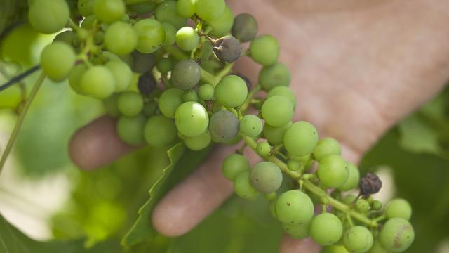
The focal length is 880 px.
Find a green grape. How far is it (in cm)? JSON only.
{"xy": [294, 208], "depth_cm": 29.1}
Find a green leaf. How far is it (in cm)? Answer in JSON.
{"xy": [161, 188], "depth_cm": 33.3}
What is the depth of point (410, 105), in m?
0.412
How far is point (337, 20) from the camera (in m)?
0.423
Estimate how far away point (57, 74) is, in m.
0.267
